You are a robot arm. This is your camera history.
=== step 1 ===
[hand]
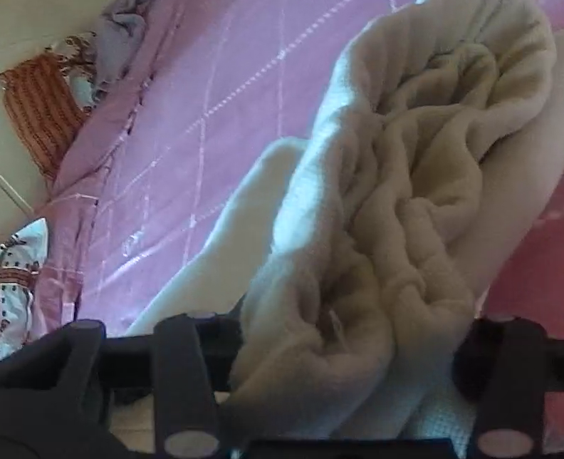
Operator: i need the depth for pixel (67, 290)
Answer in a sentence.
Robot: Pixel (67, 290) sits about 89.2 cm away.
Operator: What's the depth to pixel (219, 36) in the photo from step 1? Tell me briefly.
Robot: 77.0 cm from the camera.
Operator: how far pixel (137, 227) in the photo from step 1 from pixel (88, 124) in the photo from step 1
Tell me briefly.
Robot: approx 56.3 cm
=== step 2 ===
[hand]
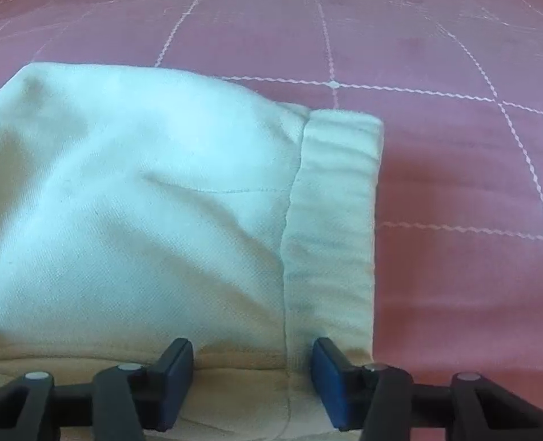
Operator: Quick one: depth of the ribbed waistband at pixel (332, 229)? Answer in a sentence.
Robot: It's roughly 16.4 cm from the lens.
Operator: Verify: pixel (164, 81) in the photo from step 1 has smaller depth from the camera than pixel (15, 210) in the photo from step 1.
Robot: Yes
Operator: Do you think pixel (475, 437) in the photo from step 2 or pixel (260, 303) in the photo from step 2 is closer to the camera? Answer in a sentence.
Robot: That would be pixel (475, 437) in the photo from step 2.
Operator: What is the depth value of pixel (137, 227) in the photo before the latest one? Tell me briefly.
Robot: Roughly 72.9 cm from the viewpoint.
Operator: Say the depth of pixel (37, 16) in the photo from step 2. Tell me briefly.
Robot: 52.1 cm.
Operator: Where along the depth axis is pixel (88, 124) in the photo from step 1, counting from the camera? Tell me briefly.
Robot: 117.4 cm from the camera.
